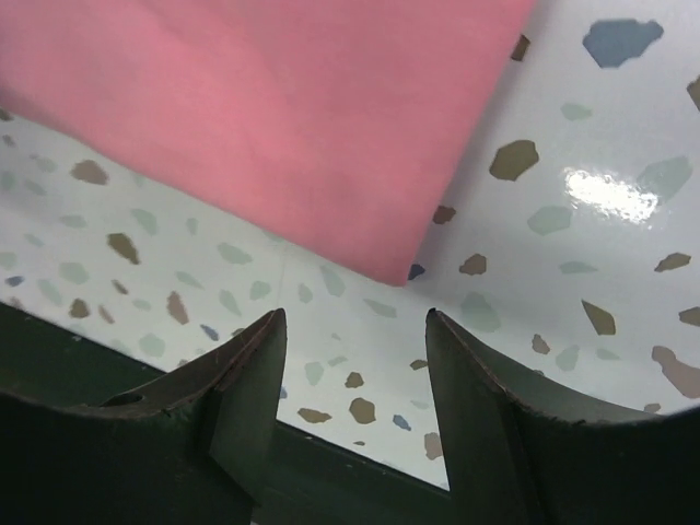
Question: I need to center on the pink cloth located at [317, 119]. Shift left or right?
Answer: Left

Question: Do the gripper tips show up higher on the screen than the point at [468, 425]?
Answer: Yes

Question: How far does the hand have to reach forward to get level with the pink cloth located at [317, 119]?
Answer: 0.054 meters

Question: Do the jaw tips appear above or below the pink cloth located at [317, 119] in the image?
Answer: Below

